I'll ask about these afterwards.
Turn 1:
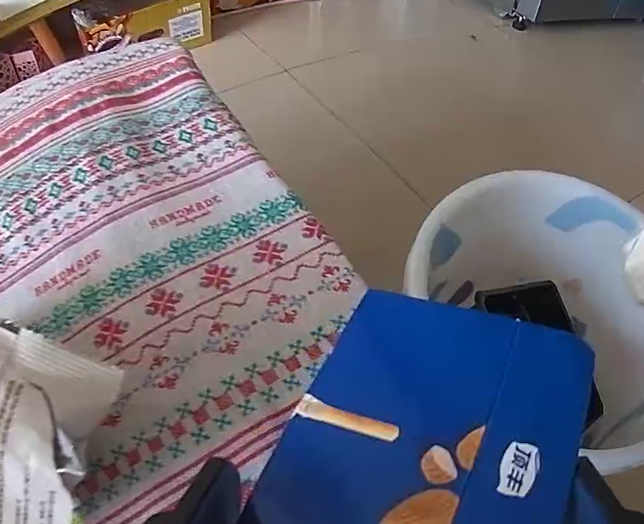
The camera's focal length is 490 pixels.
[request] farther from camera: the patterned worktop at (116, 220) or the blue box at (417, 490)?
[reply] The patterned worktop is the farther one.
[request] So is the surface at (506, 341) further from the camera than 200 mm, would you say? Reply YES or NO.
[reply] NO.
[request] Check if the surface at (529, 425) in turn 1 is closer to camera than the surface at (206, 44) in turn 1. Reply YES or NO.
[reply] YES.
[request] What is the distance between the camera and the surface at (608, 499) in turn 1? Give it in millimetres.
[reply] 78 mm from the camera.
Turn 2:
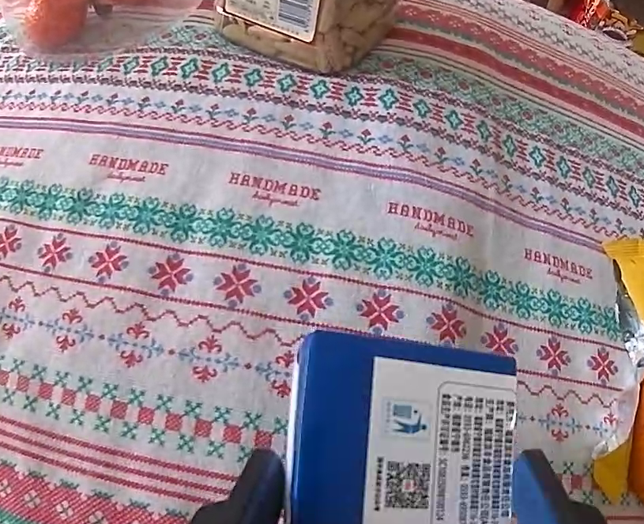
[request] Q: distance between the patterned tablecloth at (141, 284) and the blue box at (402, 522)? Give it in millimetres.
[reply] About 134 mm, straight-line.
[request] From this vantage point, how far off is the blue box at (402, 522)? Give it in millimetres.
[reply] It's 98 mm away.
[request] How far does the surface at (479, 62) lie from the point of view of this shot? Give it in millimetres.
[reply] 274 mm.
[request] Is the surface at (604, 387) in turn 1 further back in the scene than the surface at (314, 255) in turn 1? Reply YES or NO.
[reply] YES.
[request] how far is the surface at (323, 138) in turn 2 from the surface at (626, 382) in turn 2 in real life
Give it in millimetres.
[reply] It's about 186 mm.
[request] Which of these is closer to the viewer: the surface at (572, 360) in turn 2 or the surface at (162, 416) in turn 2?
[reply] It's the surface at (162, 416) in turn 2.
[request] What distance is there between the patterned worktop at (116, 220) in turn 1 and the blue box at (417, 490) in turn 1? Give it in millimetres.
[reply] roughly 212 mm
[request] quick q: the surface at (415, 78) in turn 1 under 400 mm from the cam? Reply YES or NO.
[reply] NO.
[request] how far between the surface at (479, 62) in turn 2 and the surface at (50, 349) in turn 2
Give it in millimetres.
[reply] approx 274 mm
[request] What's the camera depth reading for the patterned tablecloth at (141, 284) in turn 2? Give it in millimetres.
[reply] It's roughly 185 mm from the lens.
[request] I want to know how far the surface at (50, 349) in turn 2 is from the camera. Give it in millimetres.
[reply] Roughly 169 mm.
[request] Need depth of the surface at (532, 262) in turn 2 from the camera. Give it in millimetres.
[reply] That's 217 mm.
